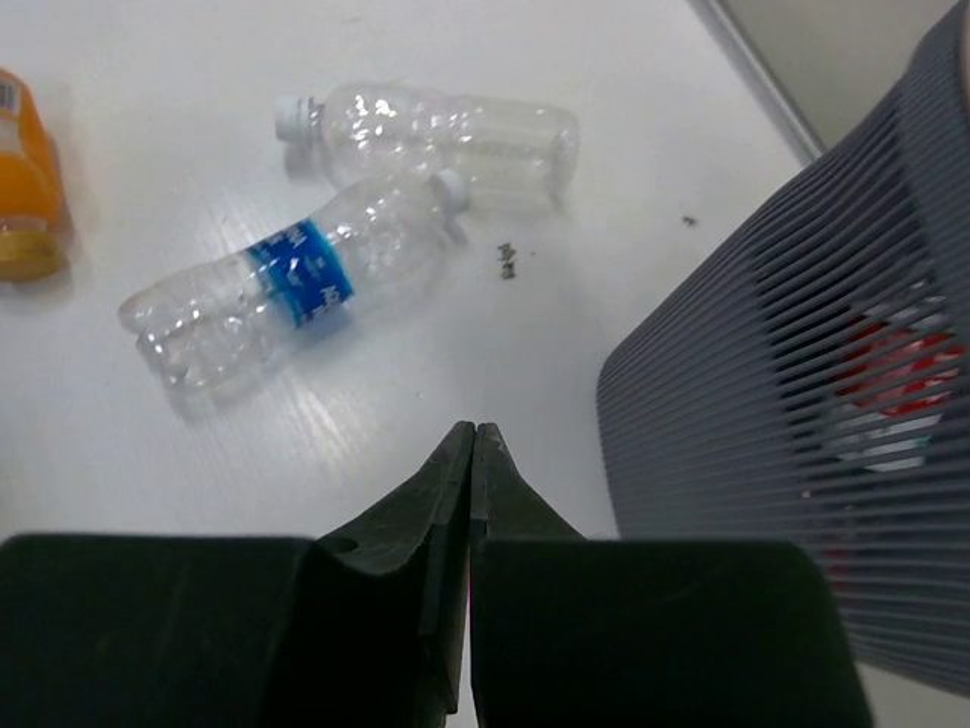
Input: Reading this photo right to left, which comes first, the orange bottle at (28, 175) or the white cap at (449, 185)?
Output: the white cap
Input: Which way, right or left, should the view swing so the shot moves off the orange bottle at (28, 175) and onto the white cap at (449, 185)?
Output: right
